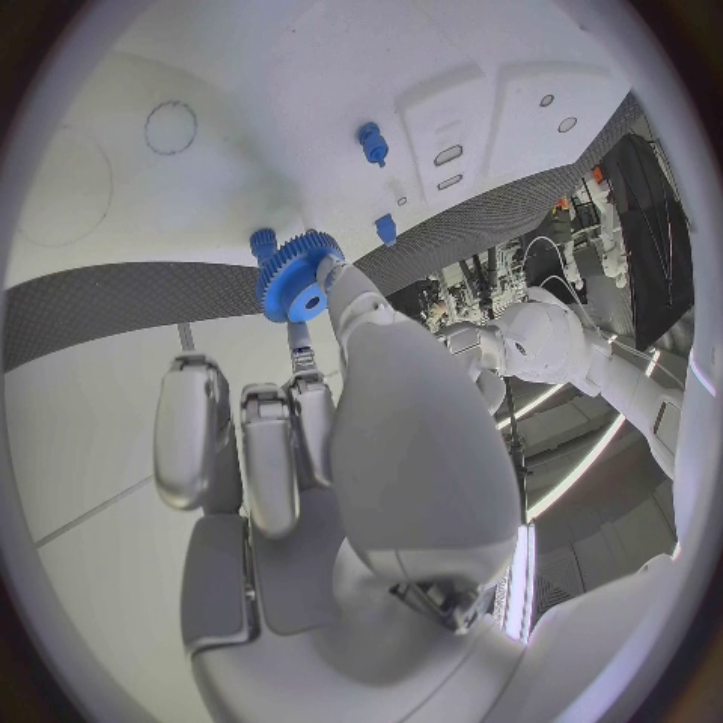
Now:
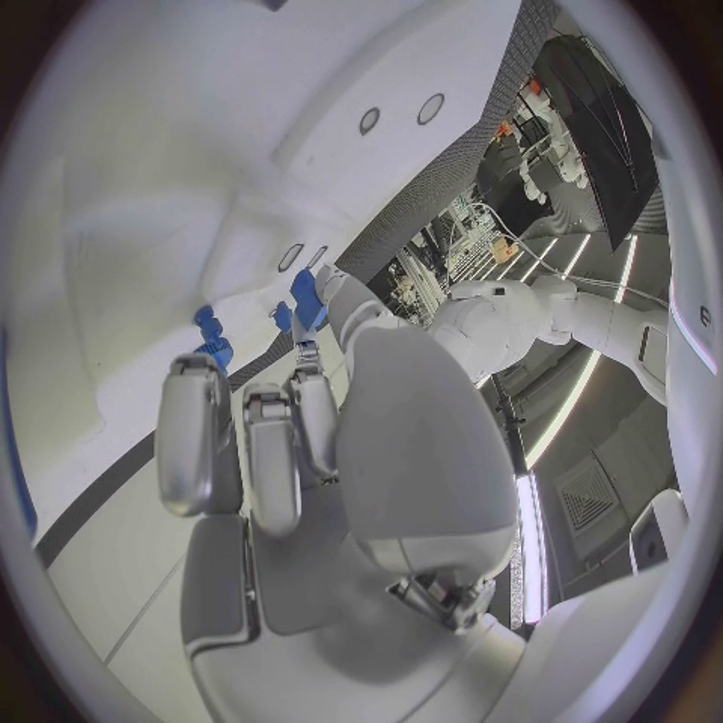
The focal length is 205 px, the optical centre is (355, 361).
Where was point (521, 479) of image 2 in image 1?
[520, 528]
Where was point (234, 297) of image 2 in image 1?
[399, 145]
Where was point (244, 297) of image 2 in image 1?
[400, 158]
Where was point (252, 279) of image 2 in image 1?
[422, 143]
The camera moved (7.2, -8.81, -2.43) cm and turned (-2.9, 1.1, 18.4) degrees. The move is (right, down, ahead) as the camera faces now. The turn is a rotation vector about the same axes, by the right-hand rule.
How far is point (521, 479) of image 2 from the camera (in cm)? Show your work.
Same point in image 1: (520, 528)
Lens distortion: too large to triangulate
Depth by eye: about 47.6 cm
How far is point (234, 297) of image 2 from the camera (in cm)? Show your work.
Same point in image 1: (399, 145)
Lens distortion: too large to triangulate
Depth by eye: about 12.4 cm
